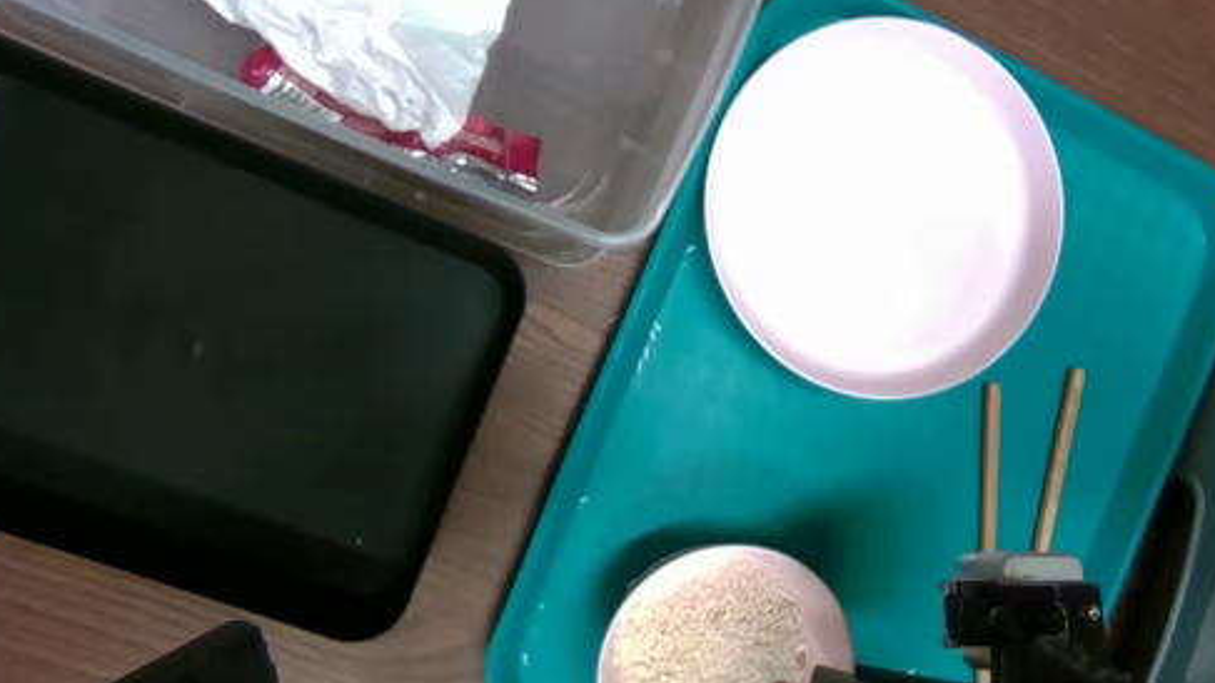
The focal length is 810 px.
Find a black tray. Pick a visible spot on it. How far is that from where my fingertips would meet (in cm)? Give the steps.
Where the fingertips would meet: pixel (637, 669), depth ≈ 9.5 cm
Black tray: pixel (180, 342), depth ≈ 36.8 cm
Ahead = object depth − fingertip depth = 36.8 − 9.5 = 27.3 cm
Right of the fingertips ≈ -21.1 cm
Down from the fingertips ≈ -5.2 cm
Total distance = √(ahead² + right² + down²) = √(27.3² + (-21.1)² + (-5.2)²) = 34.9 cm
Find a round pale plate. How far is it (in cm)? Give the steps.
Position in the image: (884, 193)
Edge pixels: (884, 18), (884, 397)
Apparent size = 397 − 18 = 379 px
Actual size ≈ 18.7 cm
Depth = focal length × actual size ÷ apparent size = 810 × 18.7 ÷ 379 = 40.0 cm
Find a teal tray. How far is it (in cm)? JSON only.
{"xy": [724, 454], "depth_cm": 41.1}
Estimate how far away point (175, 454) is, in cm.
37.0
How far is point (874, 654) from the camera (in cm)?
42.8
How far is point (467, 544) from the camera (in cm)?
39.6
